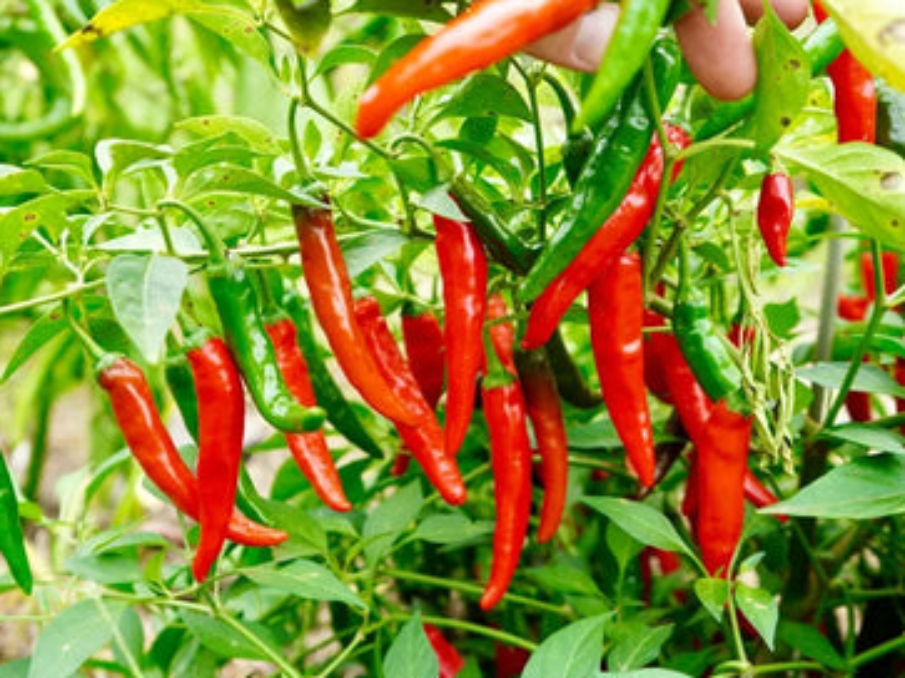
Seen from the camera, the green leaf @ [873, 487] lies at a depth of 20.6 inches.
Seen from the camera, the red chili pepper @ [507, 457] lies at a depth of 22.4 inches.
The Euclidean distance from the green chili pepper @ [597, 188] to the red chili pepper @ [507, 457] measures 4.5 inches.
From the look of it, the green chili pepper @ [597, 188] is 19.1 inches from the camera.
From where the picture was taken, the spot at [891, 113] is about 21.5 inches away.
The z-distance from the camera to the spot at [113, 375] is 21.4 inches.
The spot at [90, 325] has a depth from the camera of 22.5 inches.
The distance from the camera to the spot at [509, 28] is 16.7 inches.
